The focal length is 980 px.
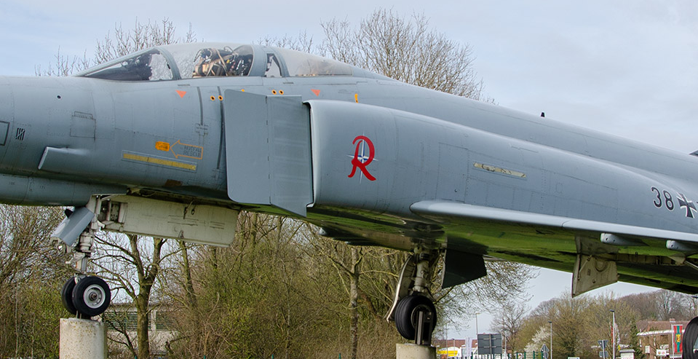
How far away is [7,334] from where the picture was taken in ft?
111

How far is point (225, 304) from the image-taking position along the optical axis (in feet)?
109

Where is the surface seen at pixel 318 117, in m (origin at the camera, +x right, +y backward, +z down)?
(-0.31, -10.06, -0.63)

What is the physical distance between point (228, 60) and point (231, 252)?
23.7 metres

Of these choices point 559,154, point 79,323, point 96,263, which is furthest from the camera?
point 96,263

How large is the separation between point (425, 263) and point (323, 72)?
3720 mm

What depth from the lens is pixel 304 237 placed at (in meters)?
33.7

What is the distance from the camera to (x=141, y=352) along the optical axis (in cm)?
3180

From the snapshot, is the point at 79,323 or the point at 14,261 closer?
the point at 79,323

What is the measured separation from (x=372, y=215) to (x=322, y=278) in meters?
23.9

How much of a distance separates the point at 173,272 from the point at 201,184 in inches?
952

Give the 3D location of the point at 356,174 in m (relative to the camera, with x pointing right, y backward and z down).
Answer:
(0.08, -10.18, -0.05)

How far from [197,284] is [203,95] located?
2451 centimetres

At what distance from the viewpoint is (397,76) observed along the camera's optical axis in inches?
1219

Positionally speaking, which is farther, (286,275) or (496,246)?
(286,275)

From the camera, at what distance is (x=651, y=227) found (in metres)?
12.8

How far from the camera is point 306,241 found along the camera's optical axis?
33.5 m

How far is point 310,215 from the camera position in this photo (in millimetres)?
10499

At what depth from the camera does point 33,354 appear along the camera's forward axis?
33120 millimetres

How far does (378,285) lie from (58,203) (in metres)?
23.6

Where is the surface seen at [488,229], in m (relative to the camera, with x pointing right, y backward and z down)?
(1.59, -11.15, 0.58)

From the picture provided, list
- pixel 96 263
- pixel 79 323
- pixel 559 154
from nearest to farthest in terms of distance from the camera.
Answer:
pixel 79 323, pixel 559 154, pixel 96 263

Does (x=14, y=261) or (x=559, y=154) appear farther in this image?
(x=14, y=261)
